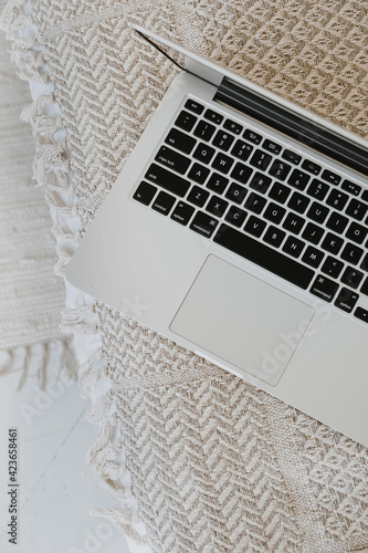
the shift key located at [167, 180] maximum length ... 1.5 inches
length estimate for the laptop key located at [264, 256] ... 3.6 inches
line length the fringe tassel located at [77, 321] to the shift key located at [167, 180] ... 6.7 inches
